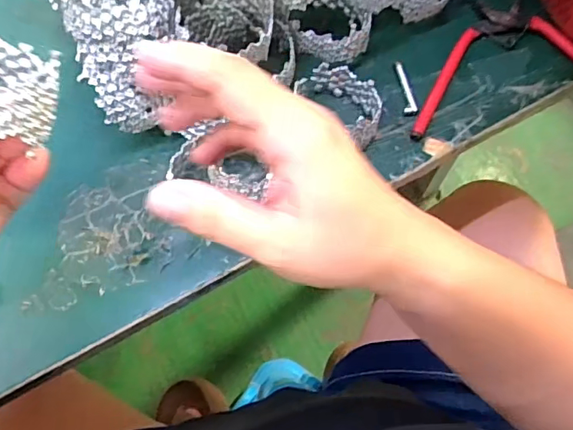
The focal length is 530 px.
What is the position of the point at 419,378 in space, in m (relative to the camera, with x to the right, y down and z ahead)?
(0.101, 0.124, 0.394)

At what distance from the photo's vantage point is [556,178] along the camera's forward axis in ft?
3.660

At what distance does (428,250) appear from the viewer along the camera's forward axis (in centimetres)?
22.5

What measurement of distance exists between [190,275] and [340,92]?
0.163 meters

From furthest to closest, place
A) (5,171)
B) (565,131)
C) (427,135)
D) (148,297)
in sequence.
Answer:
1. (565,131)
2. (427,135)
3. (148,297)
4. (5,171)

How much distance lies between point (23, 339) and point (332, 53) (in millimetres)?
265

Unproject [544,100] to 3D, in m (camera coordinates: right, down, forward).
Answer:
(0.185, -0.082, 0.373)

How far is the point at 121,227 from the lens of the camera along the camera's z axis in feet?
1.106

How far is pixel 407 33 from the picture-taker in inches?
15.53

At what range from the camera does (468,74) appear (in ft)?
1.246

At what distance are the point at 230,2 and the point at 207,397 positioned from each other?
0.594m

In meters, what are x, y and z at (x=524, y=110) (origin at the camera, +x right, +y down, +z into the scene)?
(0.170, -0.075, 0.373)

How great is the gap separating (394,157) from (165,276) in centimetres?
17.0

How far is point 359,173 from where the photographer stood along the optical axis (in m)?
0.207

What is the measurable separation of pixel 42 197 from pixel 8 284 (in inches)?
2.31

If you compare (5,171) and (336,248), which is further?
(5,171)

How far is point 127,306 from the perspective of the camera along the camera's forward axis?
1.055ft

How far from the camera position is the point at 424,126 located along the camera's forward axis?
14.04 inches

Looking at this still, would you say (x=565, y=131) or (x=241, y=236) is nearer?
(x=241, y=236)

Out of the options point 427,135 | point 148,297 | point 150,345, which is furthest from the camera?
point 150,345

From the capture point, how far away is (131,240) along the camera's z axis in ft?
1.093

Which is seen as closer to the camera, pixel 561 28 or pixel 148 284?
pixel 148 284
